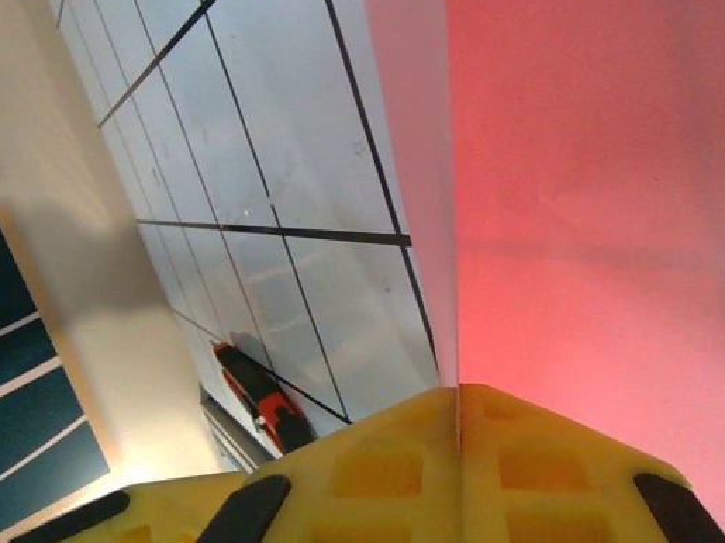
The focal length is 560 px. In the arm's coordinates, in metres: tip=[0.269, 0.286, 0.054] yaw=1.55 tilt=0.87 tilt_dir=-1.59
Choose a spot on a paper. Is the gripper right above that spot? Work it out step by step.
Paper: at (629, 149)
Going straight down, the gripper lands at: (609, 314)
Error right in the image ≈ 0.000 m
Error up in the image ≈ 0.037 m
Image right, in the arm's axes = (cos(yaw), sin(yaw)) = (cos(1.55), sin(1.55)) = (0.021, 1.000)
Image up, in the arm's axes = (-sin(yaw), cos(yaw)) = (-1.000, 0.021)
Move = error right * image right + error up * image up = 0.000 * (0.021, 1.000) + 0.037 * (-1.000, 0.021) = (-0.037, 0.001) m
New position = tip + move = (0.269, 0.286) + (-0.037, 0.001) = (0.232, 0.287) m
Distance to move = sqrt((-0.037)^2 + 0.001^2) = 0.037 m
Lined up (within 0.02 m)? 0.037 >= 0.02, so no
